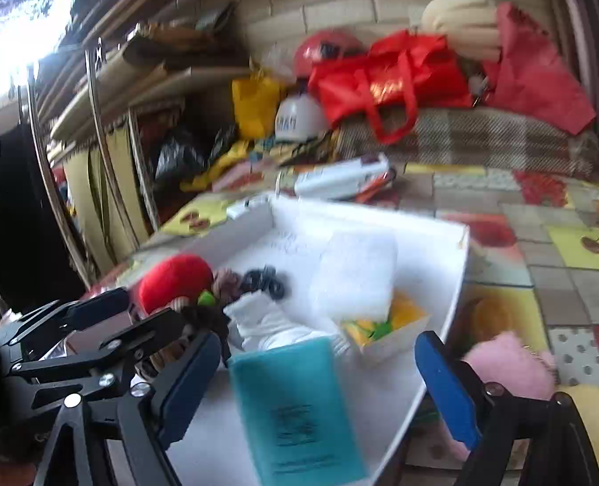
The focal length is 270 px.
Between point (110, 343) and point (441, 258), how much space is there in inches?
10.27

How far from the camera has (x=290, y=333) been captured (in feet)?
0.525

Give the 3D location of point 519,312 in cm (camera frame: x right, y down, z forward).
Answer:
(18.0, 5.5, 16.5)

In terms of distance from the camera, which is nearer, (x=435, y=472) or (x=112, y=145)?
(x=435, y=472)

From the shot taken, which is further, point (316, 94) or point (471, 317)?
point (316, 94)

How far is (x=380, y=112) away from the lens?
58.6cm

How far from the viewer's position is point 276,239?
33.8 cm

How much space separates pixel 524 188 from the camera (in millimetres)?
335

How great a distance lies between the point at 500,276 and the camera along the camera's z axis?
0.679ft

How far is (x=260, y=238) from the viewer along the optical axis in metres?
0.345

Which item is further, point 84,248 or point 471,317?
point 84,248

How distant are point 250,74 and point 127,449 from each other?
1.085 meters

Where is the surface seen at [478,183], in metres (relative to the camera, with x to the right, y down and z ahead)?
(0.299, -0.106, 0.381)

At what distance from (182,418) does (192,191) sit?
1.198 m

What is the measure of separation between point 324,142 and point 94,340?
2.461ft

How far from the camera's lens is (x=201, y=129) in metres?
0.993

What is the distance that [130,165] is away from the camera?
0.892 metres

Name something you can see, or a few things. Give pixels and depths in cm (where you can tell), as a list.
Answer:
- pink puff [511,370]: 9.3 cm
- white box [435,313]
- yellow-green pack [387,322]: 15.4 cm
- red plush [174,282]: 19.5 cm
- white cloth [276,326]: 16.5 cm
- teal tissue pack [298,415]
